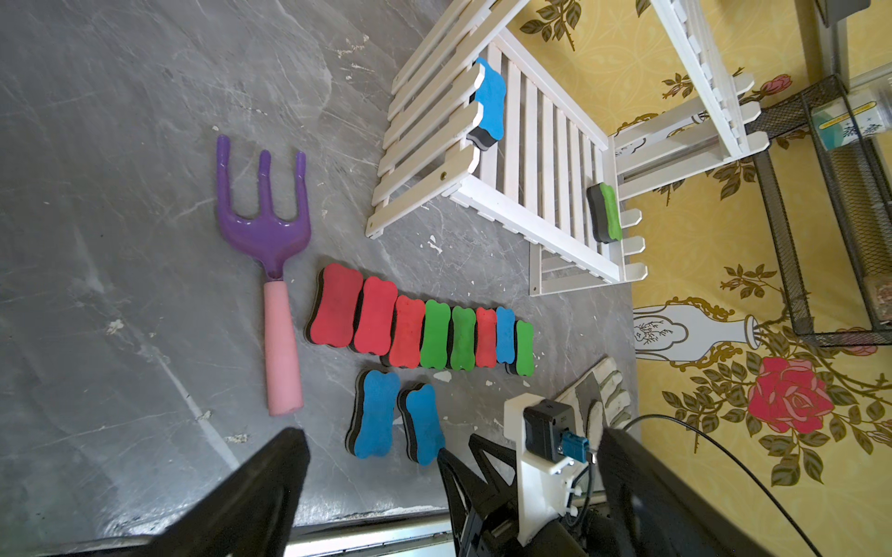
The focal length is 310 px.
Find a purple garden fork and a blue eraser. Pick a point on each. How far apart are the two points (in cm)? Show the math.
Purple garden fork: at (271, 238), depth ≈ 27.5 cm
Blue eraser: at (506, 356), depth ≈ 42.1 cm
Gap across the image ≈ 27.2 cm
Depth gap = 42.1 - 27.5 = 14.6 cm
Total distance = √(gap across the image² + depth gap²) = √(27.2² + 14.6²) = 30.9 cm
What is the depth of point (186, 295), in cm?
23.8
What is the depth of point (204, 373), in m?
0.237
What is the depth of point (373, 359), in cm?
32.5
